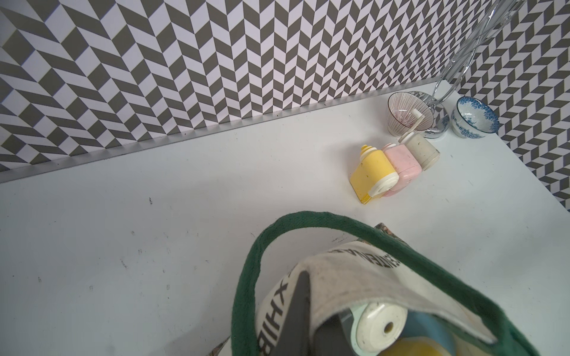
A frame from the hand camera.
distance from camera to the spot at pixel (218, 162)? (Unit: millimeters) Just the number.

415

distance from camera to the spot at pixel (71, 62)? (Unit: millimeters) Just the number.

272

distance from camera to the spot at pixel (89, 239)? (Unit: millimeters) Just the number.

290

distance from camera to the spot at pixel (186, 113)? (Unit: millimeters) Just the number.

400

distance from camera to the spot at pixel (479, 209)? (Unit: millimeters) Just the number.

443

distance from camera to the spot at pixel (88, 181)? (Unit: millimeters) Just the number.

334

